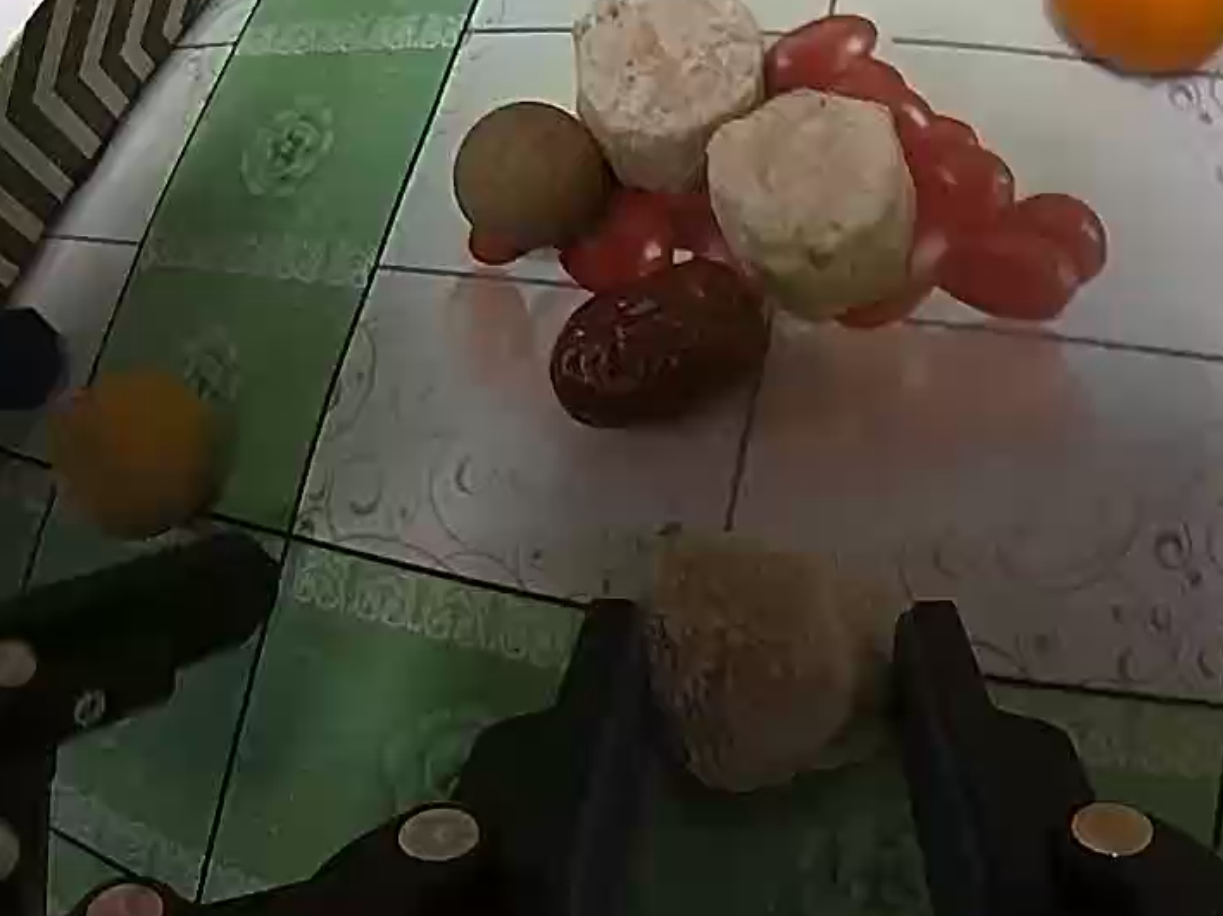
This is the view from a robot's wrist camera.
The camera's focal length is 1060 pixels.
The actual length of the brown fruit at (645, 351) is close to 3.0 cm.
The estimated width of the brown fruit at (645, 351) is 1.8 cm.
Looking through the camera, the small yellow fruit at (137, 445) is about 13.9 cm away.
